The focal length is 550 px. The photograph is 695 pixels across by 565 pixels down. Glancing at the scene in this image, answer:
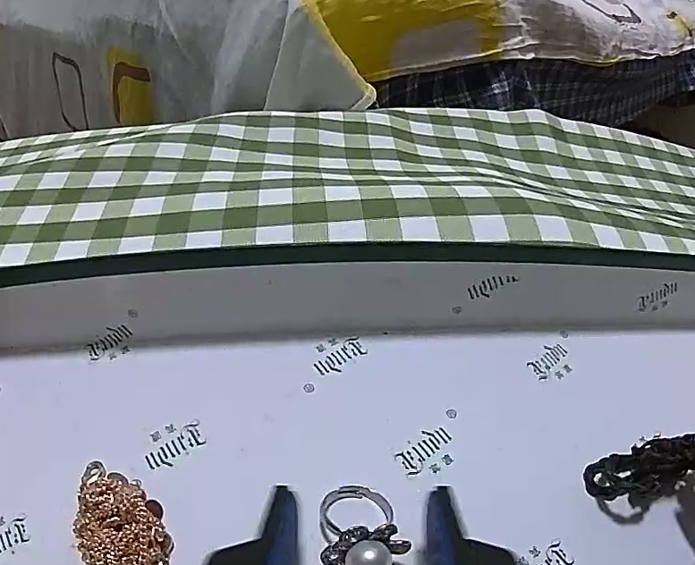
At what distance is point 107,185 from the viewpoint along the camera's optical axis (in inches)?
9.81

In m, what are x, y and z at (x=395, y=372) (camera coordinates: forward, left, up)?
(0.172, -0.015, -0.028)

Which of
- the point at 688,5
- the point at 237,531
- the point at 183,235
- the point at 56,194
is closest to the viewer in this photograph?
the point at 237,531

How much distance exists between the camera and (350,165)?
290 mm

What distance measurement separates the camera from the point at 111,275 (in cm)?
15.8

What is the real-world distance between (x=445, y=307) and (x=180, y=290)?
0.086 m

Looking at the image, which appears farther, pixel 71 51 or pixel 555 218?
pixel 71 51

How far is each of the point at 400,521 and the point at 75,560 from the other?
3.46 inches

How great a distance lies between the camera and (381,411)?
16.0 cm

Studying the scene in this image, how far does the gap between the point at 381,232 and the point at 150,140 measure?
5.88 inches

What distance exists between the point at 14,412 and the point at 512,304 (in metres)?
0.170

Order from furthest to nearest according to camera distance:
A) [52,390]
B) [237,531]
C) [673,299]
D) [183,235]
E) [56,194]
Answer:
[56,194], [183,235], [673,299], [52,390], [237,531]

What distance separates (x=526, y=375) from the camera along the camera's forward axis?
17.4 centimetres

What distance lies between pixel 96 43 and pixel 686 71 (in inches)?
47.51

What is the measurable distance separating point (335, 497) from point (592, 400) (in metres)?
0.092

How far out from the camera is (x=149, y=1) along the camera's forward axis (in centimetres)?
41.8

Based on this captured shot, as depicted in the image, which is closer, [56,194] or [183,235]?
[183,235]

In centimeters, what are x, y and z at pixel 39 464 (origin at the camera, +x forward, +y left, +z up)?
(13.7, 9.1, -5.0)

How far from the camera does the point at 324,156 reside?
0.977ft

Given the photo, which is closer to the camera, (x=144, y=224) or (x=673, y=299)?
(x=673, y=299)

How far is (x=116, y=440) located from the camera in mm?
146

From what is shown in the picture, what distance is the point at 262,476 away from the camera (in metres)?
0.141

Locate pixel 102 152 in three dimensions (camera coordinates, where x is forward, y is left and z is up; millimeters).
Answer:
(272, 131, 74)
